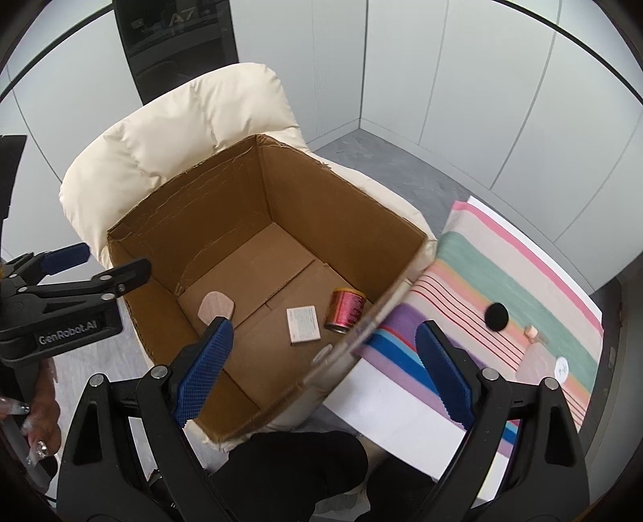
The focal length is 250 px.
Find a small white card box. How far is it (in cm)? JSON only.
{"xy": [304, 324], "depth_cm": 35.0}
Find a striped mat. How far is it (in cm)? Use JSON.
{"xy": [502, 261], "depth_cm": 41.4}
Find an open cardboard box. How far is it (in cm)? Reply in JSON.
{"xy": [281, 189], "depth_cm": 39.9}
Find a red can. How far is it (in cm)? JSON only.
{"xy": [347, 309], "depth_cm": 36.3}
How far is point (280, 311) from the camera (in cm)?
41.3
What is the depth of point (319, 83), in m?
0.99
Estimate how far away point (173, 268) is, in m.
0.39
